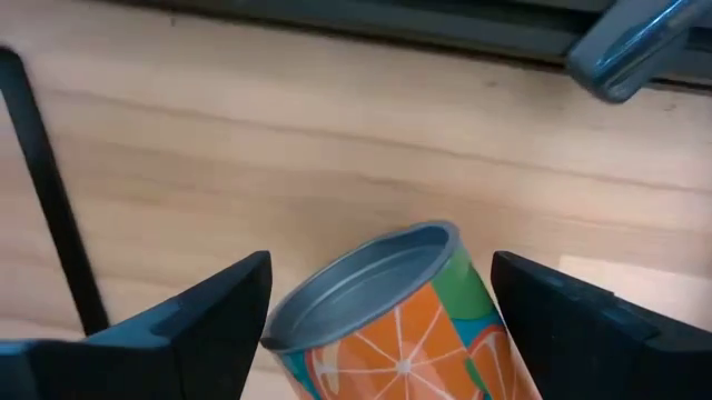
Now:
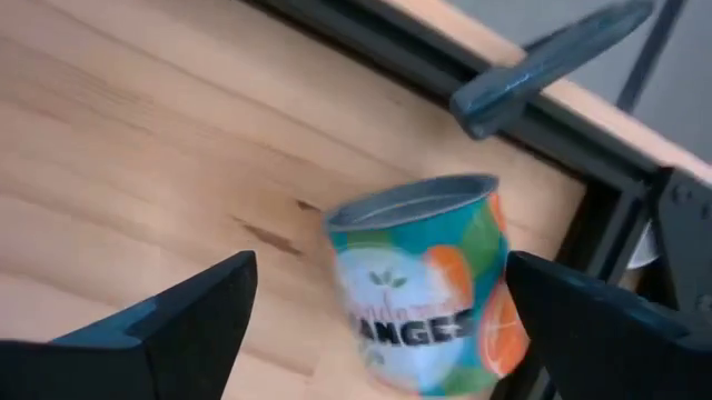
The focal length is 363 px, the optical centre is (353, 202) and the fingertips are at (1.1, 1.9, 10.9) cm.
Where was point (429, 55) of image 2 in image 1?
[527, 14]
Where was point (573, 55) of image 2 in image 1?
out of view
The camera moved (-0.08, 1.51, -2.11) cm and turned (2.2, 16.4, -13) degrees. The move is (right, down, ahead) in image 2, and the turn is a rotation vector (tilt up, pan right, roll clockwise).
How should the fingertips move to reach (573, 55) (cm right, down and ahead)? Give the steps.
Same point in image 1: out of view, so can't triangulate
Depth by eye ≈ 14.3 cm
Right of the camera ≈ 8.8 cm
Down from the camera ≈ -5.9 cm
From the fingertips = (right, down, depth) − fingertips = (8.8, -5.9, 14.3) − (1.1, 1.9, 10.9) = (7.7, -7.8, 3.4) cm
If I closed now, would that point be between the fingertips? no
